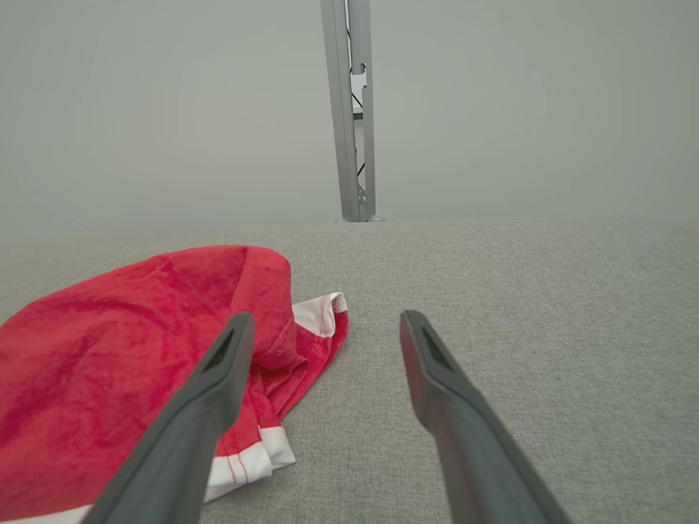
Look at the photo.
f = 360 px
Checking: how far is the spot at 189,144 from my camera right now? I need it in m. 0.678 metres.
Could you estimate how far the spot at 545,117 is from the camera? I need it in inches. 24.2 inches.
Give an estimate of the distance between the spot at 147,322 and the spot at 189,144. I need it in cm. 57.3 centimetres.
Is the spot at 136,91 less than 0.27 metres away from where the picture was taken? No.
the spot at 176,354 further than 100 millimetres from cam Yes.
